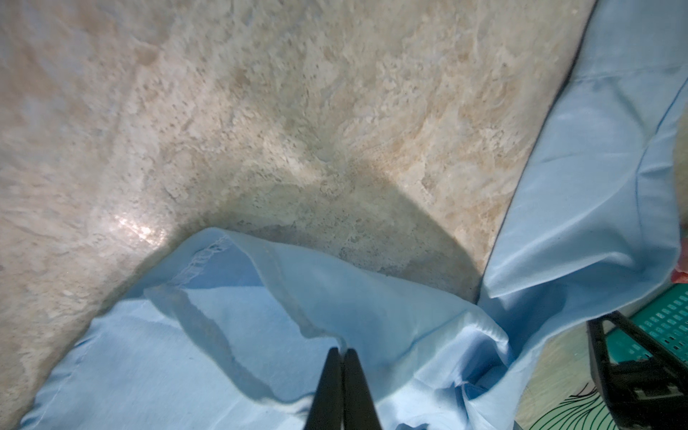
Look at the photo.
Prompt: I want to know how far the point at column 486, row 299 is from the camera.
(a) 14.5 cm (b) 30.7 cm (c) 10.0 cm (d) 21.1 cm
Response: d

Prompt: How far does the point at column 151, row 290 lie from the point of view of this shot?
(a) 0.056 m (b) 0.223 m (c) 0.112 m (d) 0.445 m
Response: c

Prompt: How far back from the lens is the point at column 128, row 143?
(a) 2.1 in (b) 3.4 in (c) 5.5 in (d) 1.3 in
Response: b

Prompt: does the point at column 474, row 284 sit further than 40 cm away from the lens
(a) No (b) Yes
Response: a

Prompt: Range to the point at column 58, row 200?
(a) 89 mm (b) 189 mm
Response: a

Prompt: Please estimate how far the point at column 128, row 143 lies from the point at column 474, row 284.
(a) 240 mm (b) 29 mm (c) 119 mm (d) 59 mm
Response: a

